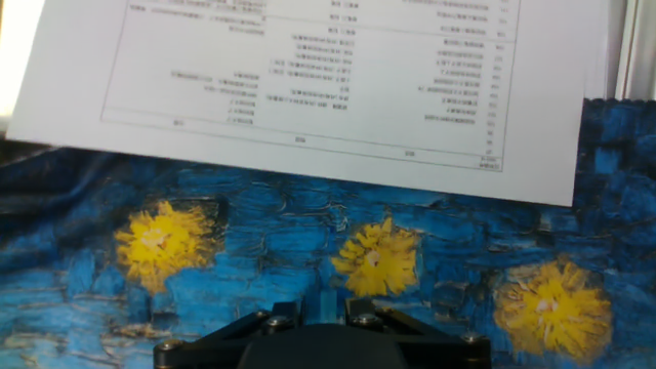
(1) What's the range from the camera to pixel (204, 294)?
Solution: The z-distance from the camera to pixel (204, 294) is 26.7 cm.
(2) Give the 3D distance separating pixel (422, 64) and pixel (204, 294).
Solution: The distance separating pixel (422, 64) and pixel (204, 294) is roughly 18.0 cm.
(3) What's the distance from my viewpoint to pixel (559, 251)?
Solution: Looking through the camera, pixel (559, 251) is about 26.4 cm away.
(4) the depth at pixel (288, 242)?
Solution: Measured from the camera, pixel (288, 242) is 26.5 cm away.
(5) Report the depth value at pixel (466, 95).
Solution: Relative to the camera, pixel (466, 95) sits at a depth of 25.9 cm.
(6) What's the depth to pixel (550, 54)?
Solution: The camera is separated from pixel (550, 54) by 25.9 cm.
